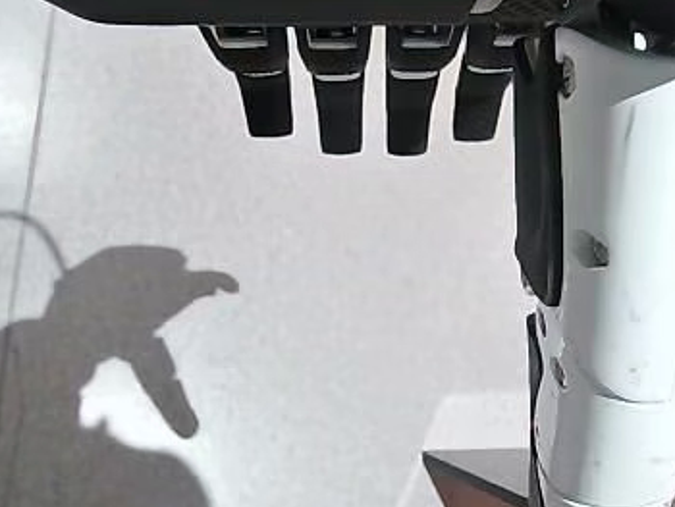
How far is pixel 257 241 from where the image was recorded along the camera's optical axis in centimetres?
61.1

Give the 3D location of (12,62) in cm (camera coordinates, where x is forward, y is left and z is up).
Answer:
(57.4, 29.4, 17.4)

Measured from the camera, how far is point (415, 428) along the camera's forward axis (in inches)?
24.32

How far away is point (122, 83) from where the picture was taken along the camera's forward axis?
0.60m

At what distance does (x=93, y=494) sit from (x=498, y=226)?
0.47 m

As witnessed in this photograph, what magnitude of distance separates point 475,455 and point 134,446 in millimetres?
312

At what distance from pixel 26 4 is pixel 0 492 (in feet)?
1.39

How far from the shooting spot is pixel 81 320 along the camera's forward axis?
1.766 feet

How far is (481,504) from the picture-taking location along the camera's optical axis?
24.12 inches

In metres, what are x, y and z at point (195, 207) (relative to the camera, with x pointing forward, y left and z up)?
(0.597, 0.133, 0.045)

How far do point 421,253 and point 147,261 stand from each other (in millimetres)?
276

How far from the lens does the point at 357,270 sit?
2.099 feet

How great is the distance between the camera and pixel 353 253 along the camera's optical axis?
2.111 feet

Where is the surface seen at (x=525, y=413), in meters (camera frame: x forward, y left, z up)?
(0.660, -0.196, -0.165)

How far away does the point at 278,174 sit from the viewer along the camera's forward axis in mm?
636

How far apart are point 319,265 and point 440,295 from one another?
0.14 m

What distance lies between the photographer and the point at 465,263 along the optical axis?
0.68m

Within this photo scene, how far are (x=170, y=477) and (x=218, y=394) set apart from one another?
72 mm
